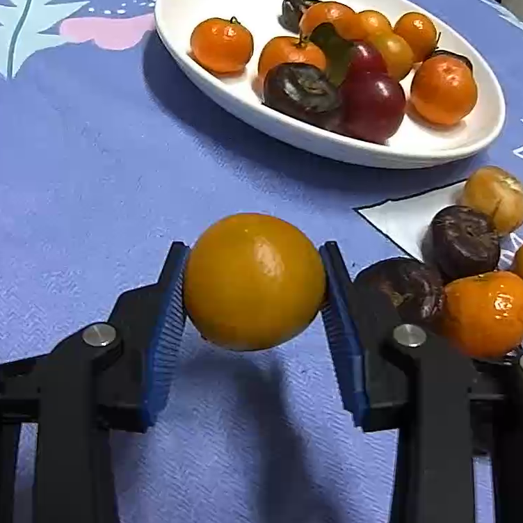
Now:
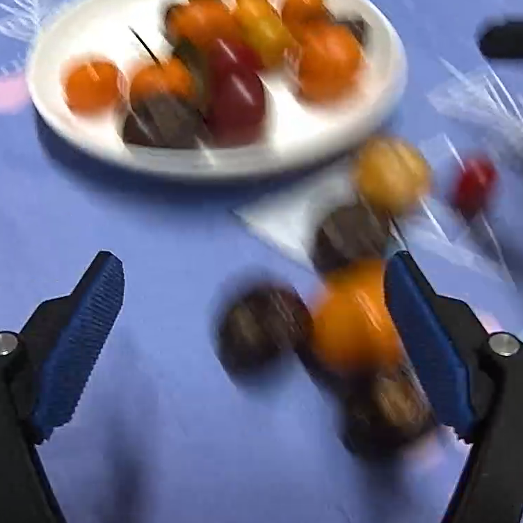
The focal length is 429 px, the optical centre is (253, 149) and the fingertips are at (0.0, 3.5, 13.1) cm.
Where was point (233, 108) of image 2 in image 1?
[373, 103]
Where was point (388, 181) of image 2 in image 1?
[501, 201]
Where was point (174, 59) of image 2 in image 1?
[313, 45]
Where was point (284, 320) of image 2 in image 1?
[433, 298]
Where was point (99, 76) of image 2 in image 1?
[235, 35]
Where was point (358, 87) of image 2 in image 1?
[464, 118]
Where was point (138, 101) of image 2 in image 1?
[285, 70]
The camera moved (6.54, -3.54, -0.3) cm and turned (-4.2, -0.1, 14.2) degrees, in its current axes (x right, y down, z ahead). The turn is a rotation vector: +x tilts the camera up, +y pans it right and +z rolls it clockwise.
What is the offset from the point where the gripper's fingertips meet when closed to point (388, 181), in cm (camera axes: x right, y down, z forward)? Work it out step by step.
Match in image 1: (501, 201)
Lens distortion: too large to triangulate
Depth by eye ≈ 20.0 cm
Right of the camera ≈ 6.5 cm
Down from the camera ≈ 1.5 cm
From the fingertips = (right, down, depth) - fingertips = (6.5, 1.5, 20.0) - (0.0, 3.5, 13.1) = (6.5, -2.0, 6.9) cm
Is that point where the fingertips would close? no
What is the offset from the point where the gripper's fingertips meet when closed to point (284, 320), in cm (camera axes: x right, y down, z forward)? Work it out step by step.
Match in image 1: (433, 298)
Lens distortion: too large to triangulate
Depth by eye ≈ 14.6 cm
Right of the camera ≈ 1.1 cm
Down from the camera ≈ 6.2 cm
From the fingertips = (right, down, depth) - fingertips = (1.1, 6.2, 14.6) - (0.0, 3.5, 13.1) = (1.1, 2.7, 1.5) cm
Is that point where the fingertips would close? no
